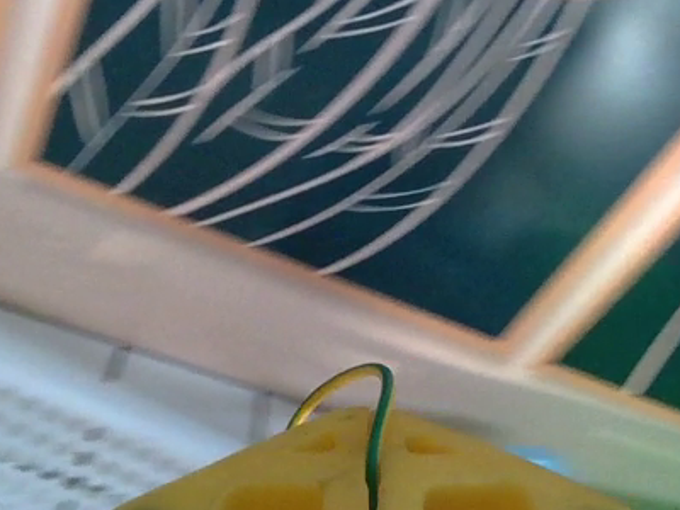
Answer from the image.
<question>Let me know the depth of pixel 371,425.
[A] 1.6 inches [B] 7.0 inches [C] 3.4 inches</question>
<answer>[C]</answer>
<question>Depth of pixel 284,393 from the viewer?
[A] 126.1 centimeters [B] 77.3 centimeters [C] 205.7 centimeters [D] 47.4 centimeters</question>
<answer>[D]</answer>
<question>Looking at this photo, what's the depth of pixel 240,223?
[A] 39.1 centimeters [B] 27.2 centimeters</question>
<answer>[A]</answer>
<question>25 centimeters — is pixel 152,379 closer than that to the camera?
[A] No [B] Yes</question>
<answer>[A]</answer>
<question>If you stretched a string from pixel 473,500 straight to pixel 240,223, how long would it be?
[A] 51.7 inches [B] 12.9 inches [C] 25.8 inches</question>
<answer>[B]</answer>
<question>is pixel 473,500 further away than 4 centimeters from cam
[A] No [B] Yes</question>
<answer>[B]</answer>
